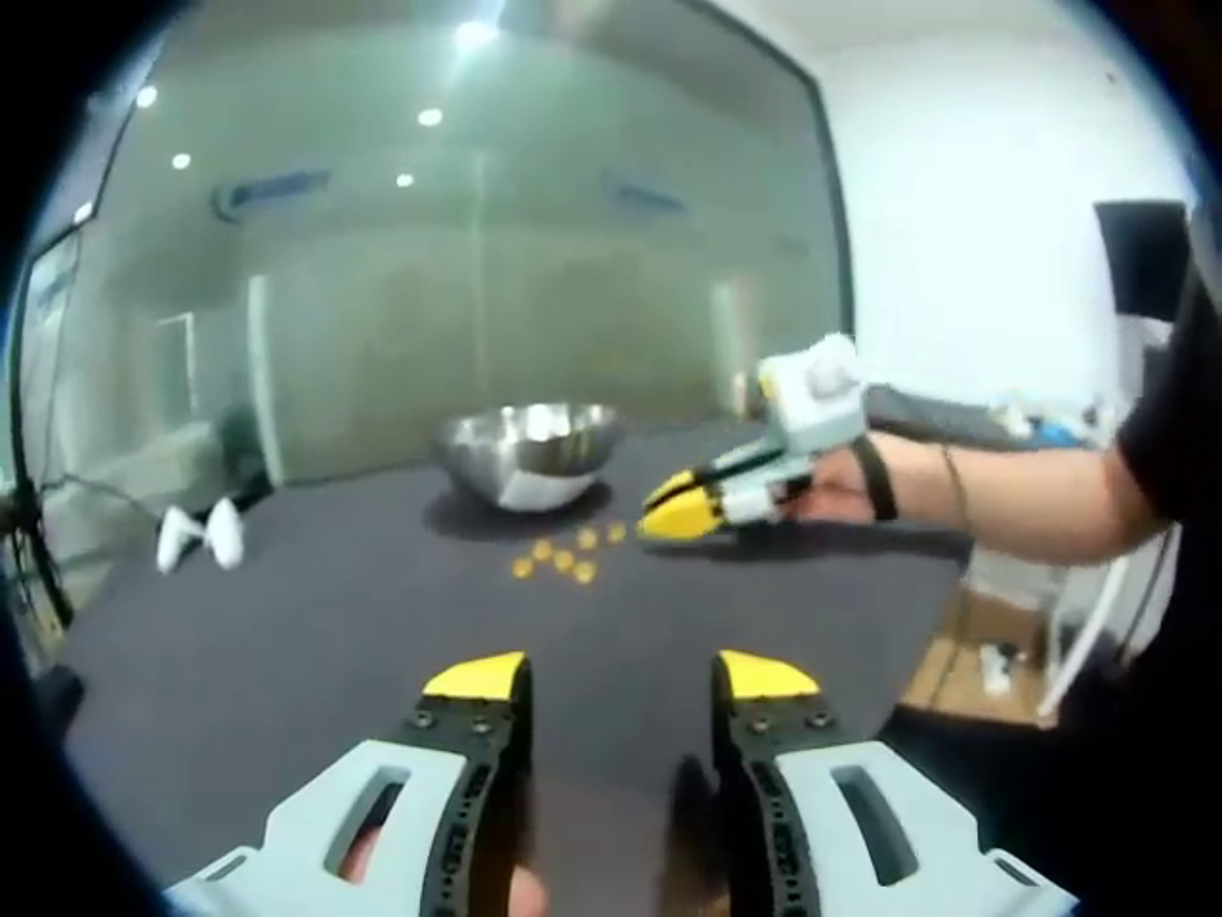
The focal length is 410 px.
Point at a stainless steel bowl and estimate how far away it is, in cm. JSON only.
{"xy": [531, 457], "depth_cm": 32.5}
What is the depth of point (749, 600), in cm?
24.3
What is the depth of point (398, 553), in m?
0.318
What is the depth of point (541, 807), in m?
0.111
